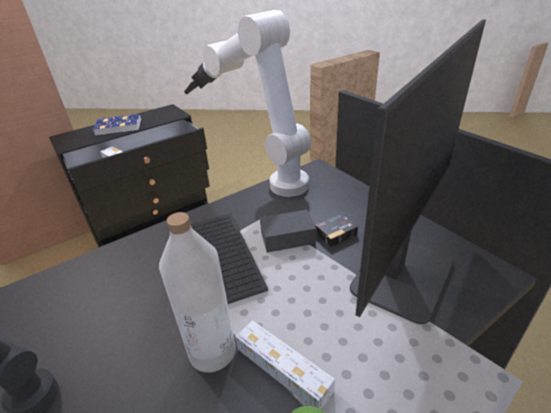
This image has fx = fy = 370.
[request] What's the camera's distance to the keyboard seen at <232, 257>? Reply in plain English.
[reply] The photo places the keyboard seen at <232, 257> at a depth of 34.3 in.
[request] Compute the depth of the monitor seen at <411, 182> in camera coordinates. Reply in plain English.
[reply] The estimated depth of the monitor seen at <411, 182> from the camera is 22.5 in.
[request] Looking at this photo, what's the depth of the box seen at <336, 230>? Reply in plain English.
[reply] Seen from the camera, the box seen at <336, 230> lies at a depth of 35.9 in.
[request] Quick check: how far is the box seen at <336, 230> from the monitor seen at <411, 182>? Reply in plain English.
[reply] The distance of the box seen at <336, 230> from the monitor seen at <411, 182> is about 14.2 in.
[request] the spot at pixel <288, 298> or the spot at pixel <269, 344> nearer to camera
Reply in plain English.
[reply] Comparing how far the spot at pixel <288, 298> and the spot at pixel <269, 344> are from the camera, the nearer is the spot at pixel <269, 344>.
[request] The spot at pixel <238, 298> — depth? Reply in plain English.
[reply] The spot at pixel <238, 298> is at a depth of 30.5 in.
[request] From this vantage point, how far off is the spot at pixel <271, 250>? Reply in plain English.
[reply] The spot at pixel <271, 250> has a depth from the camera of 35.4 in.
[request] Tell me the distance from the viewpoint to the spot at pixel <318, 377>. Reply in plain English.
[reply] The spot at pixel <318, 377> lies at roughly 23.4 in from the camera.
